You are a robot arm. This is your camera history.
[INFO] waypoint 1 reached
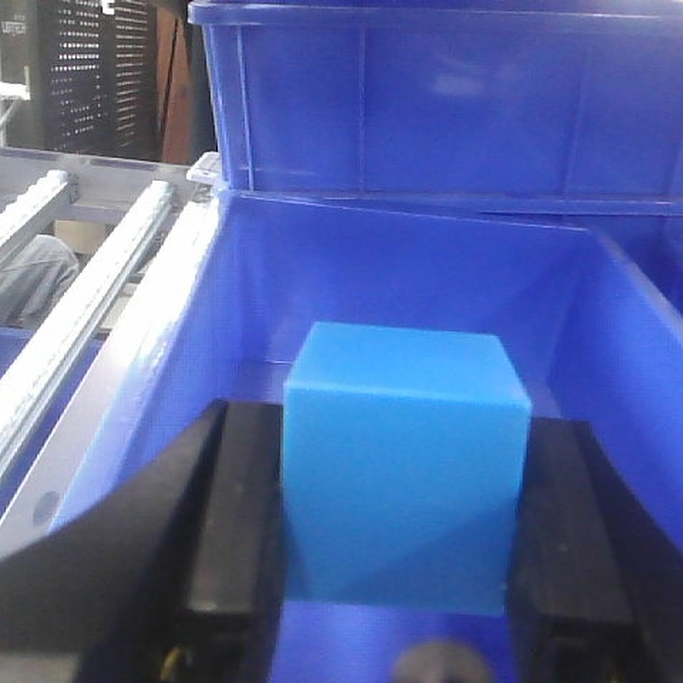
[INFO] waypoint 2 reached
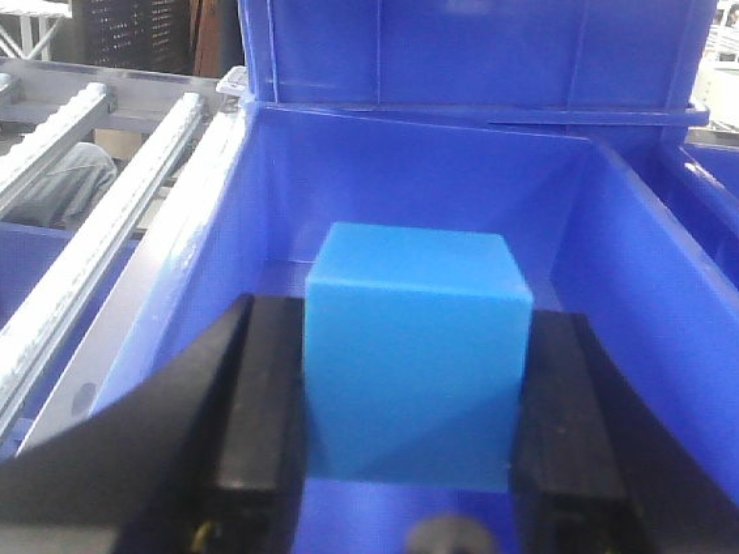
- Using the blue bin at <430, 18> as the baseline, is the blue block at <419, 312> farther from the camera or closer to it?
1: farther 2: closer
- 2
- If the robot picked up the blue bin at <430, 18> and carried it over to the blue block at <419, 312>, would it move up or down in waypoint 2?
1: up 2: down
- 2
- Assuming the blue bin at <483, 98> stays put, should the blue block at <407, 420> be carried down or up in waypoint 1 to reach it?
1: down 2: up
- 2
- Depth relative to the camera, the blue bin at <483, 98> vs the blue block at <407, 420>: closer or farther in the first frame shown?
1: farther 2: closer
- 1
